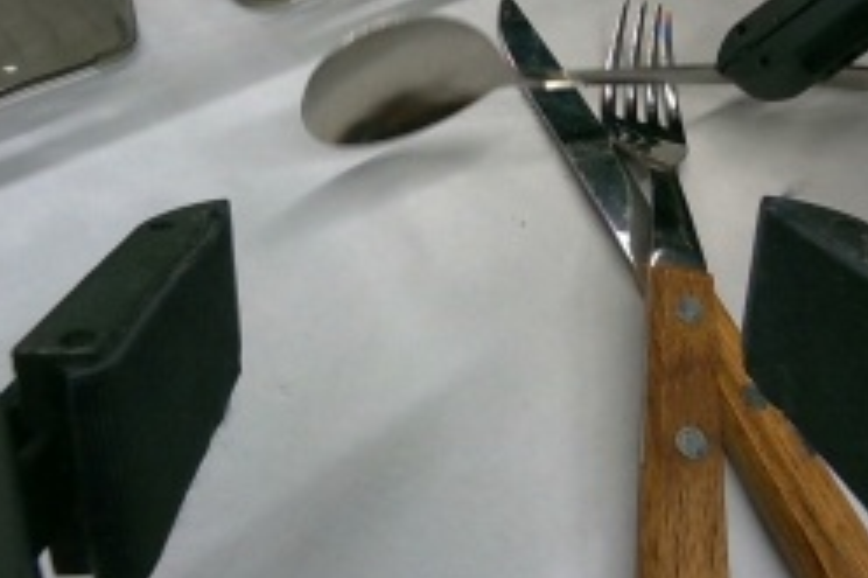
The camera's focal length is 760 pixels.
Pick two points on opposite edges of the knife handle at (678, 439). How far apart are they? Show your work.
Actual size ≈ 1.5 cm
Opposite edges: (645, 439), (722, 439)
Apparent size = 722 - 645 = 77 px
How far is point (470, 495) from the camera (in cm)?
14.4
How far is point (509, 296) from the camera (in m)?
0.174
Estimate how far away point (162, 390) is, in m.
0.074
